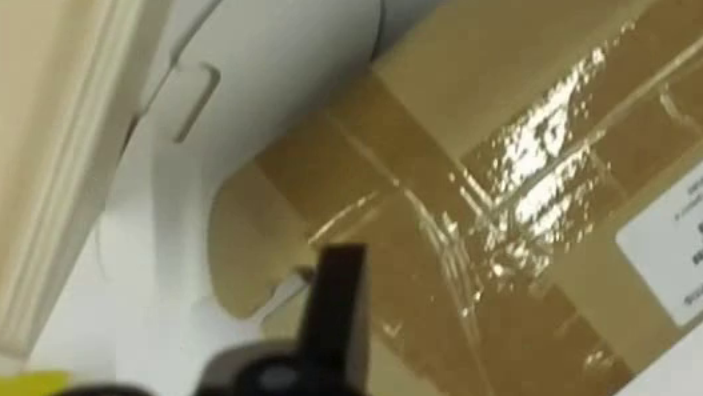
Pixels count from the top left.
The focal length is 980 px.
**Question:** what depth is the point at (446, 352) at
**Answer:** 34.4 centimeters.

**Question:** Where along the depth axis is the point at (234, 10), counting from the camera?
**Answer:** 35.0 centimeters.

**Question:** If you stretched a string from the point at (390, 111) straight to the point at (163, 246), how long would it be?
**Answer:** 10.2 centimeters.

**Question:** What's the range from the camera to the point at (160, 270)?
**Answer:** 37.1 centimeters.

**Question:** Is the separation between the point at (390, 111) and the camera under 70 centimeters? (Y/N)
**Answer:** Y.

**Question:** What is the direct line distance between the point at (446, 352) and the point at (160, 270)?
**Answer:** 11.0 centimeters.

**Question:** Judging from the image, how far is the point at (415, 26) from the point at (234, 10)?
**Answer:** 6.7 centimeters.

